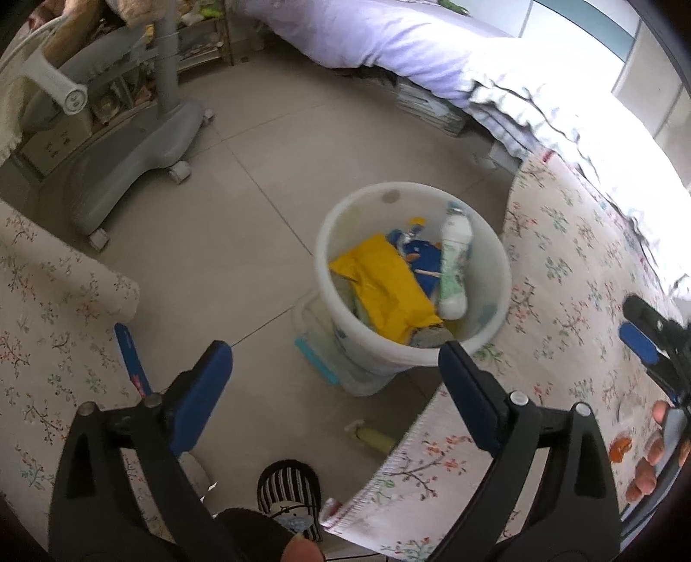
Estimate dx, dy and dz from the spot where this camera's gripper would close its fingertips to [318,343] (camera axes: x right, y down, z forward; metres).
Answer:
(-0.022, 0.064, 0.231)

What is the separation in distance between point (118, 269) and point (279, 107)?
2.430 ft

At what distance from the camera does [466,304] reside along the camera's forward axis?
0.25 metres

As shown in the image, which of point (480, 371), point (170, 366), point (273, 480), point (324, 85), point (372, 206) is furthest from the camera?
point (324, 85)

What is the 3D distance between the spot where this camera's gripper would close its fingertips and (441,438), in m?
0.12

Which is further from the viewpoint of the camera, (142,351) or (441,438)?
(142,351)

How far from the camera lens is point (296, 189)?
0.64 m

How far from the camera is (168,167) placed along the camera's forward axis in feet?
1.96

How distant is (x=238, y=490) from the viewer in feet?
1.13

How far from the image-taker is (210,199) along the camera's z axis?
613 mm

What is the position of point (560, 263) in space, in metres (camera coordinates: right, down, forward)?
(0.254, -0.009, 0.219)

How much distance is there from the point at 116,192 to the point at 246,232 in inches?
16.70

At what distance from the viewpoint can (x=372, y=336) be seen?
0.18 metres

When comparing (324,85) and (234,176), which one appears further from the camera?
(324,85)

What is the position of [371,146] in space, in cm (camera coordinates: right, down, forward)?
(10.9, -37.5, 73.0)

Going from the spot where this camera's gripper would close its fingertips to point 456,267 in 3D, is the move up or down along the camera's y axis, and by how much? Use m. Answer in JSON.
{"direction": "up", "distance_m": 0.040}

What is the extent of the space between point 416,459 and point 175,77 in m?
0.99

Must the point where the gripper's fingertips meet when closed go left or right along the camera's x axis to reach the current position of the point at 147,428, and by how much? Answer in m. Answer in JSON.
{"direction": "left", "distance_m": 0.051}

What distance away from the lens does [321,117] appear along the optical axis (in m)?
0.79

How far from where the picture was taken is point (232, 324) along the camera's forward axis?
1.595 feet

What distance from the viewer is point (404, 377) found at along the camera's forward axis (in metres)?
0.46

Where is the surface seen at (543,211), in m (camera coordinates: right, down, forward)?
(0.260, -0.076, 0.250)

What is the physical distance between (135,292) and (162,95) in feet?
2.08

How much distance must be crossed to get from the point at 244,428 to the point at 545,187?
2.049ft

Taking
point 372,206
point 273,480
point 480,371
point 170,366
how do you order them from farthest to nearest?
1. point 170,366
2. point 273,480
3. point 372,206
4. point 480,371

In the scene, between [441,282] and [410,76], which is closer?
[441,282]

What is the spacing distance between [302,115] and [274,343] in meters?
0.73
